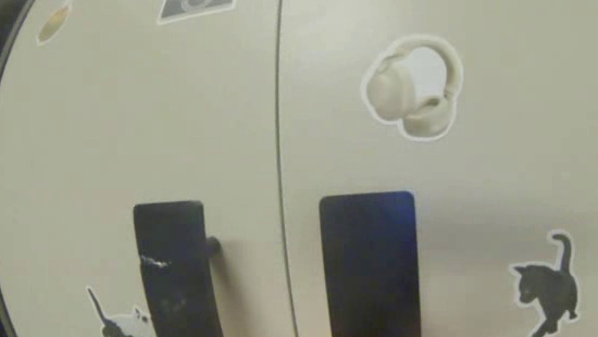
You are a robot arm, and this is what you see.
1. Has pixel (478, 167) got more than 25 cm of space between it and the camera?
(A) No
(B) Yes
A
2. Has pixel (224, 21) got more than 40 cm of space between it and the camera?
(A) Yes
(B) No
B
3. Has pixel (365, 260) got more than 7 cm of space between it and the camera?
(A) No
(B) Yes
B
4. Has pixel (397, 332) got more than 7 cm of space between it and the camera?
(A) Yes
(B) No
A
